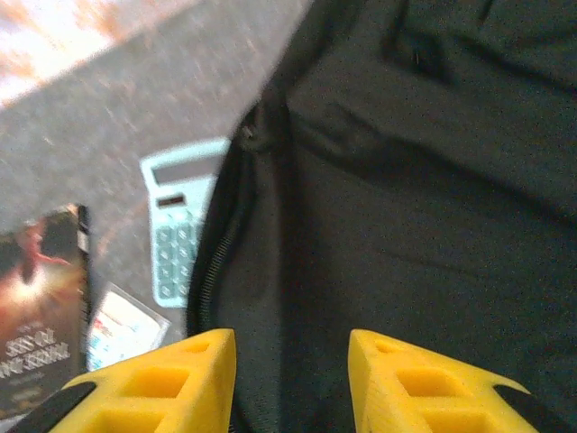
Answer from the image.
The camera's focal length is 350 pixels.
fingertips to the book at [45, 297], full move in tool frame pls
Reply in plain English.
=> The fingertips will meet the book at [45, 297] after a gripper-frame move of 269 millimetres to the left, 176 millimetres down and 233 millimetres forward.
